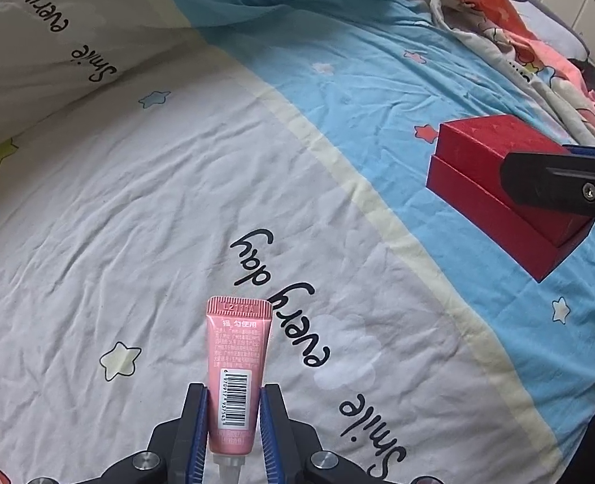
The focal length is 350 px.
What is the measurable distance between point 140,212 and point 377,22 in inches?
18.43

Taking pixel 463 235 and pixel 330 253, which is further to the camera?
pixel 463 235

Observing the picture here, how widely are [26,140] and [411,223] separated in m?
0.428

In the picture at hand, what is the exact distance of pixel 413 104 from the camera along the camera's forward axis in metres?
0.381

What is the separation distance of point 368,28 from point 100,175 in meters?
0.436

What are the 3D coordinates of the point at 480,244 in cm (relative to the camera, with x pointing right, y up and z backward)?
(17.3, 0.5, -29.8)

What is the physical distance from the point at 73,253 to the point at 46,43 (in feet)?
0.788

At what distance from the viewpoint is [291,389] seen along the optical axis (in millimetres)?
221

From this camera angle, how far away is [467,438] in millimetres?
217

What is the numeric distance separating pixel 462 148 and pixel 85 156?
1.090 feet

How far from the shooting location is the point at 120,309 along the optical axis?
0.233 m

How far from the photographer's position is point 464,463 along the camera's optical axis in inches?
8.20

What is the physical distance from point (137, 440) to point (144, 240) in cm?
15.6

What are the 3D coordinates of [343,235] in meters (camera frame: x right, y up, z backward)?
(0.038, 0.006, -0.283)

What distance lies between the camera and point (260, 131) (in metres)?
0.330

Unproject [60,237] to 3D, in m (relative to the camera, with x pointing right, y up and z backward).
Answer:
(-0.206, 0.012, -0.256)

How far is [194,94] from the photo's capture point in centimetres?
35.2

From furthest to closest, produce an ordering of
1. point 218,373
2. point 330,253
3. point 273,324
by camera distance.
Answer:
point 330,253 > point 273,324 > point 218,373

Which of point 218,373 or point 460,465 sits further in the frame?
point 460,465

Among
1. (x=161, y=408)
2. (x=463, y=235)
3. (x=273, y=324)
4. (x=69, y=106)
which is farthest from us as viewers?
(x=69, y=106)

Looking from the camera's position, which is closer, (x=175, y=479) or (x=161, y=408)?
(x=175, y=479)

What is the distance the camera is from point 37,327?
217 millimetres

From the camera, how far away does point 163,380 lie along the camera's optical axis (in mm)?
213
